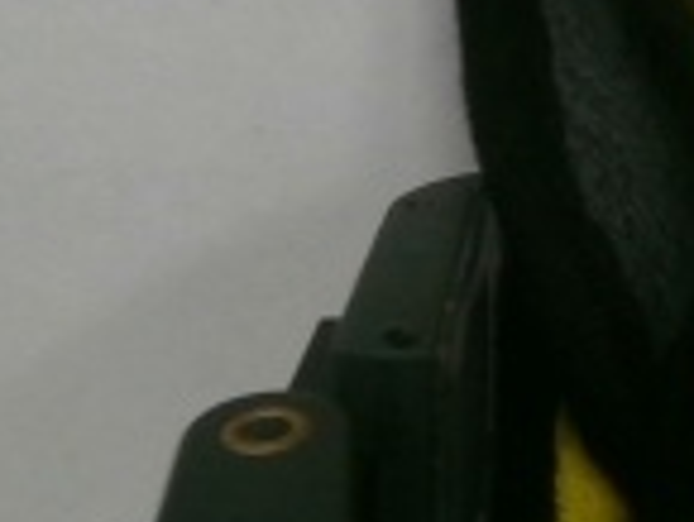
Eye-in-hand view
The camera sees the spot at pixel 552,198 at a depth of 9.4 centimetres.
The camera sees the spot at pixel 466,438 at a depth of 8.0 centimetres.
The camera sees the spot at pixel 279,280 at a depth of 11.8 centimetres.
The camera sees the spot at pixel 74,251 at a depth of 12.0 centimetres.
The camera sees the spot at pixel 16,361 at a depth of 11.7 centimetres.
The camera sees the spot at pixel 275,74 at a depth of 12.6 centimetres.
